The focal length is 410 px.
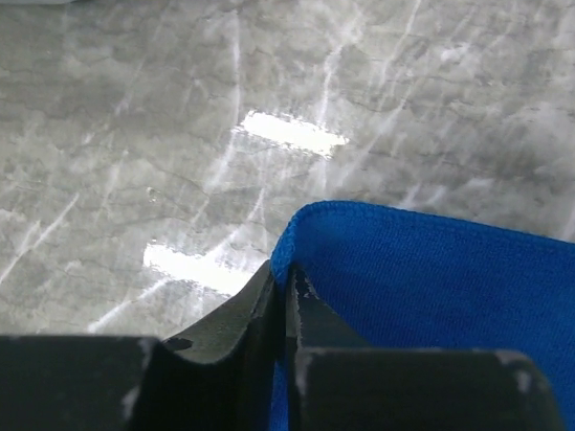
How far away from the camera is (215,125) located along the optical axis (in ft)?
0.503

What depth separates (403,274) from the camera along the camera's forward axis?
0.485ft

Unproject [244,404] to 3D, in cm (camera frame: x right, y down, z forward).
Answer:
(-0.8, 3.3, 7.2)

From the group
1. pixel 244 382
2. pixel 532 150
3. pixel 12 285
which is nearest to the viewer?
pixel 244 382

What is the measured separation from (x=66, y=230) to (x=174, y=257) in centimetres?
4.8

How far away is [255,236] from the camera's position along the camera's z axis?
0.511 feet

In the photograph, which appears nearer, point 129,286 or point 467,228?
point 467,228

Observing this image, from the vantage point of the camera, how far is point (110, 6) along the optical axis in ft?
0.509

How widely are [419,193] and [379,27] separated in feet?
0.191

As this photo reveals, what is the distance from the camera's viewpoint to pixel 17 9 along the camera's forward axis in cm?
16.2

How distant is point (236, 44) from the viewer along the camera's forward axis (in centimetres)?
14.8

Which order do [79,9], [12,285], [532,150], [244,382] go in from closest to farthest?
[244,382] → [532,150] → [79,9] → [12,285]

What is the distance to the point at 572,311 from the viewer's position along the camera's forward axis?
14.0cm

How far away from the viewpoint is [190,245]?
0.161 meters

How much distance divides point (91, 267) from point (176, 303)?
0.129 feet

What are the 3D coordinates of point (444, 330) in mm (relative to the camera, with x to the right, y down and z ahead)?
(58, 42, 148)

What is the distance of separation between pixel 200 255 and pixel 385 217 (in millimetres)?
72

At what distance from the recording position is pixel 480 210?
0.140 metres

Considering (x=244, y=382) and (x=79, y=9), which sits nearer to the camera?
(x=244, y=382)

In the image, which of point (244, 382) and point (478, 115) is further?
point (478, 115)

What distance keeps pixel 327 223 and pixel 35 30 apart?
0.136m

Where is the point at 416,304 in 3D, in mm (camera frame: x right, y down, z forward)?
(47, 33, 149)

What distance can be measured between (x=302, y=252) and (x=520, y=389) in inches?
4.73
